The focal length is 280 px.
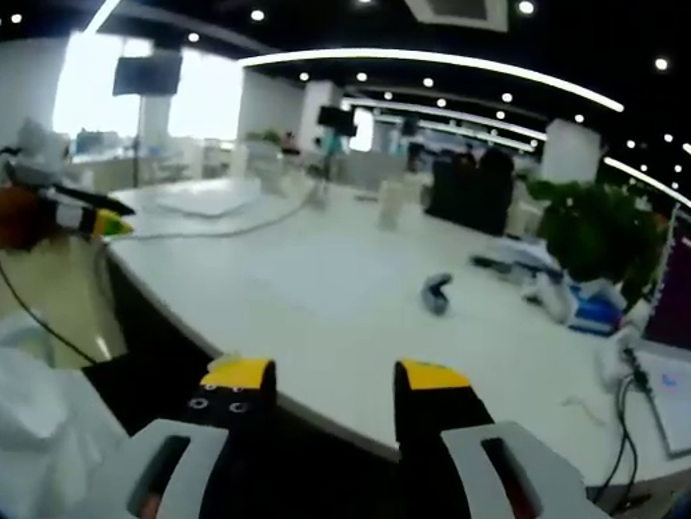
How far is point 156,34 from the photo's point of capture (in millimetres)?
2744

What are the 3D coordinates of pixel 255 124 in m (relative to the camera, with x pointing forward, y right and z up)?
(5.412, -1.938, 2.896)

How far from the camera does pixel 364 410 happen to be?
0.750ft

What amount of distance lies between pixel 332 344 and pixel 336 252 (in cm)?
28.1

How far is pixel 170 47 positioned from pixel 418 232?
5.237 m

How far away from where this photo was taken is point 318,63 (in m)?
5.186

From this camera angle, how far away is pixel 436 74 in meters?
4.659

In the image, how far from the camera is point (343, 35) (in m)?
3.560

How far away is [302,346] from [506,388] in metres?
0.239

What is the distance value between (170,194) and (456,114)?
6087 mm

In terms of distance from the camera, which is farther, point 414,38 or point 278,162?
point 414,38

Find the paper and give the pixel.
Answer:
(207, 195)

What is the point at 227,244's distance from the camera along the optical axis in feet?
1.664

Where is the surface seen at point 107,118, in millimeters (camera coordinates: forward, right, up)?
(2692, -3552, 2020)

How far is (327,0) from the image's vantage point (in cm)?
244.2

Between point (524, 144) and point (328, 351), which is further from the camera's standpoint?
point (524, 144)

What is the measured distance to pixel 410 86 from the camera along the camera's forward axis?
513.9 centimetres

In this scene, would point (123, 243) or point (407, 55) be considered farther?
point (407, 55)

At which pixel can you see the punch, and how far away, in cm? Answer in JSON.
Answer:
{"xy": [438, 292], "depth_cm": 41.8}
